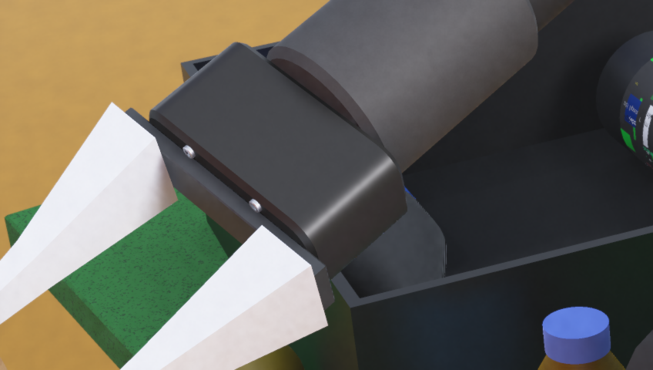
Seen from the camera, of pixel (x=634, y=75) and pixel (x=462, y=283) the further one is pixel (x=634, y=75).
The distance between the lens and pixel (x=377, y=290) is 3.6 feet.
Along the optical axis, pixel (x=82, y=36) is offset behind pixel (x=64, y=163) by 2.3 feet.
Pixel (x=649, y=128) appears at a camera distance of 4.0 feet.
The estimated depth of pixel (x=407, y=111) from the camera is 2.1 feet.
